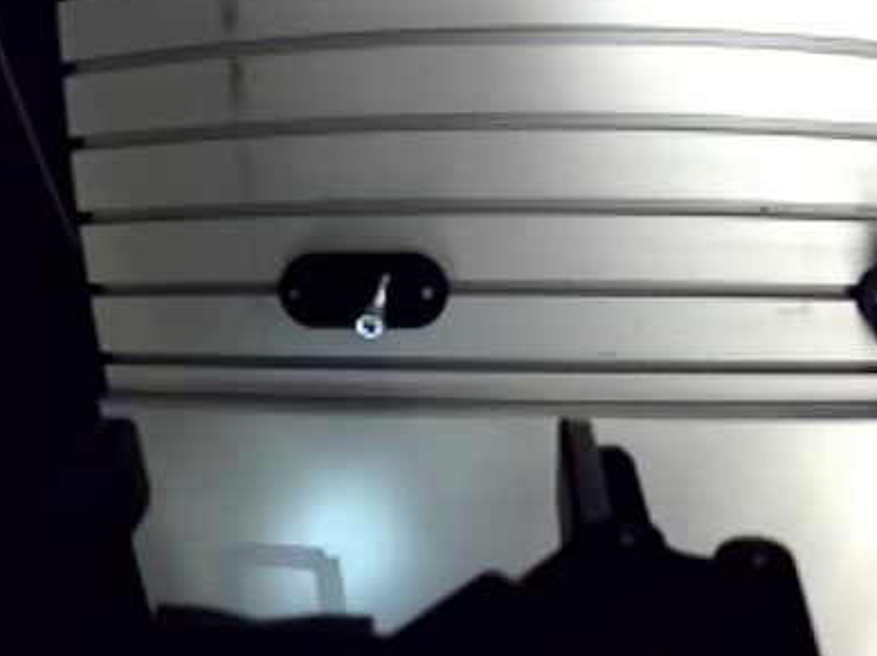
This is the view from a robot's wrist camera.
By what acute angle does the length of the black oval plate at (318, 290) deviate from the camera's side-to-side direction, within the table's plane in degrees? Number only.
1

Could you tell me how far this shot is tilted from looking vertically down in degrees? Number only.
20

